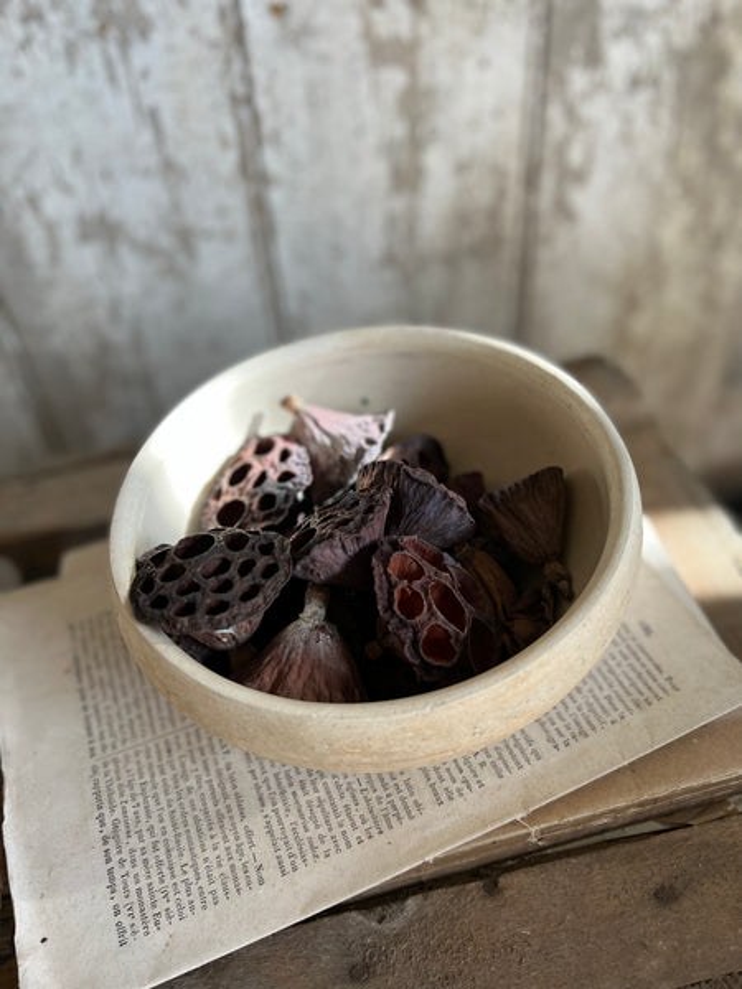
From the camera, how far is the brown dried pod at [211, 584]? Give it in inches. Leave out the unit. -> 21.8
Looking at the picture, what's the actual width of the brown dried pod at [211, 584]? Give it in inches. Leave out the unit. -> 2.8
